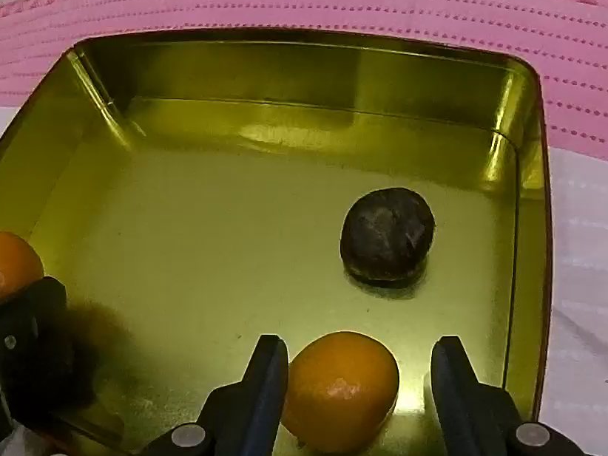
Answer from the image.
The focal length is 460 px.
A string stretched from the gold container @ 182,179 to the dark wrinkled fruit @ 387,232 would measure 4 in.
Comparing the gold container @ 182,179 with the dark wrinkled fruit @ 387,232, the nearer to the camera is the dark wrinkled fruit.
